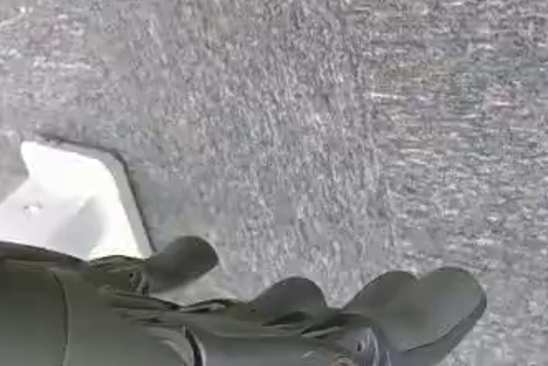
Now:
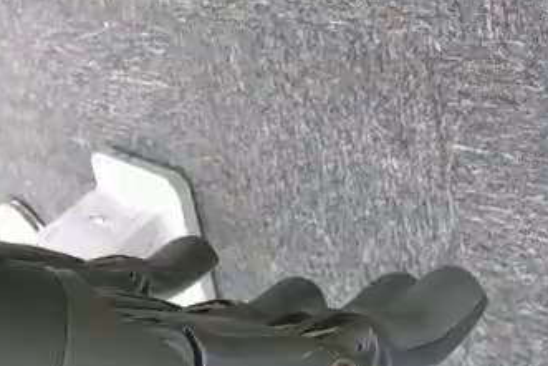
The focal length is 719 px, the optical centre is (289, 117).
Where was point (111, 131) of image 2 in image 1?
[38, 119]
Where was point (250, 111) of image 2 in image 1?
[175, 82]
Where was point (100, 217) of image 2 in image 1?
[35, 206]
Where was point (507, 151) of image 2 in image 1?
[421, 94]
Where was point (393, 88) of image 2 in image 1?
[309, 44]
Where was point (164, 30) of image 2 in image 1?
[81, 10]
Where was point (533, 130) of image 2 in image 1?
[443, 70]
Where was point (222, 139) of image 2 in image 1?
[150, 114]
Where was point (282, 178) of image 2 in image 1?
[212, 145]
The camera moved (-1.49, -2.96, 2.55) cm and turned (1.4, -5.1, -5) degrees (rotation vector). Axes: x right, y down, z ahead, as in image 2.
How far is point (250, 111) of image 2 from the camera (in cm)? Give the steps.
In image 1: (175, 82)
Lens distortion: small
With the camera's turn undone = (175, 82) rotated by (-1.4, 5.1, 5) degrees = (243, 93)
Shift in y = 93 - 111 = -18 px
Pixels from centre = 93 - 117 = -24 px
Depth = (focal length × move down - pixels from centre × move ahead) / shift = (719 × (-2.96) - (-24) × 2.55) / (-18) = (-2128.24 - (-61.2)) / (-18) = -2067.04 / (-18) = 114.8 cm
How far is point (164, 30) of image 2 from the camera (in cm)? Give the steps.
In image 1: (81, 10)
Lens distortion: small
With the camera's turn undone = (81, 10) rotated by (-1.4, 5.1, 5) degrees = (158, 15)
Shift in y = 15 - 30 = -15 px
Pixels from centre = 15 - 117 = -102 px
Depth = (focal length × move down - pixels from centre × move ahead) / shift = (719 × (-2.96) - (-102) × 2.55) / (-15) = (-2128.24 - (-260.1)) / (-15) = -1868.14 / (-15) = 124.5 cm
